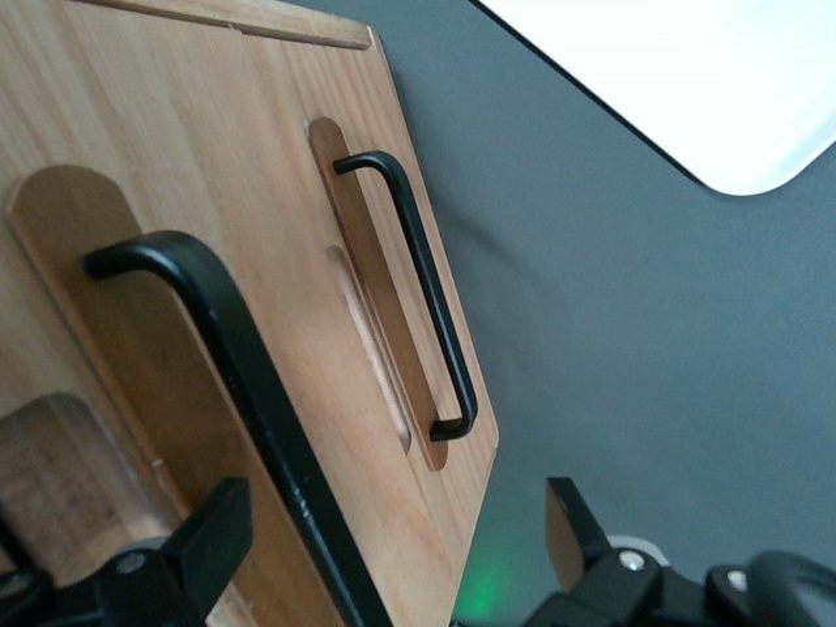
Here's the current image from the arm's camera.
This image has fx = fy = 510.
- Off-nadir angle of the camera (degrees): 31°
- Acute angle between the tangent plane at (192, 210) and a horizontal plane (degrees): 86°
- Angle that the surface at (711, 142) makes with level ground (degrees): 1°
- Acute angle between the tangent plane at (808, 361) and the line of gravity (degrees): 90°
